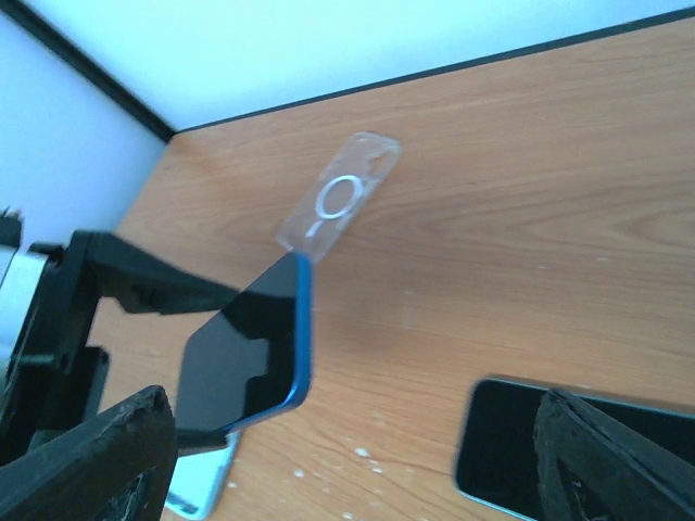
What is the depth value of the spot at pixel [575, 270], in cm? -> 28.0 centimetres
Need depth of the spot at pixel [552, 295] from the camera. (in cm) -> 28.0 centimetres
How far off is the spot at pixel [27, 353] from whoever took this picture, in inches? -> 7.1 inches
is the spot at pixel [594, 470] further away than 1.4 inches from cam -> yes
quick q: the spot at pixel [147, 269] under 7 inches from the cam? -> no
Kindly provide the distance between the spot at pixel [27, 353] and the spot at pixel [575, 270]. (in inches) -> 12.1 inches
